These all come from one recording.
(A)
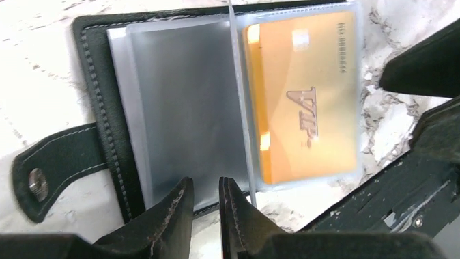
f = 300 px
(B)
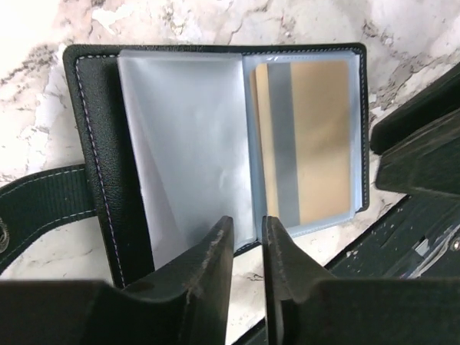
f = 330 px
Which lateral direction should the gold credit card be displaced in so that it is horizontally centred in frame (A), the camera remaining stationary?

Left

